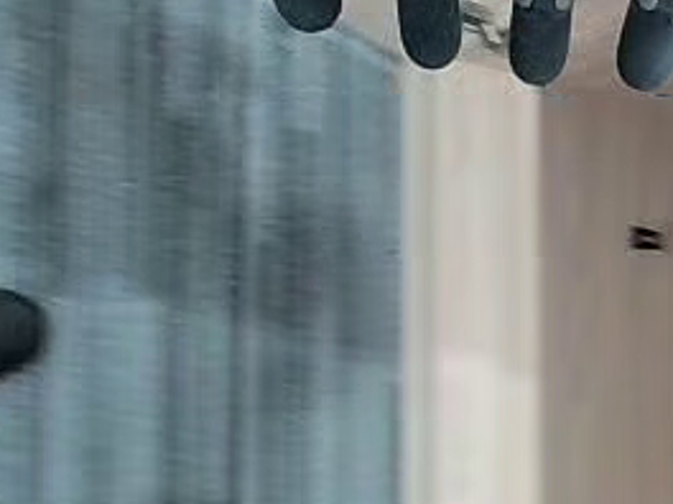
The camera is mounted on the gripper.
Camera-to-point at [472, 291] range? About 26.2 inches.
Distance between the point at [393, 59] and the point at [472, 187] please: About 5.1 inches.
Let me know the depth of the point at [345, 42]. About 27.3 inches.
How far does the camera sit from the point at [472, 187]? About 26.3 inches.
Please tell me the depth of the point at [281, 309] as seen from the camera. About 26.5 inches.
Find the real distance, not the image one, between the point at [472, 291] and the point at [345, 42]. About 9.5 inches.
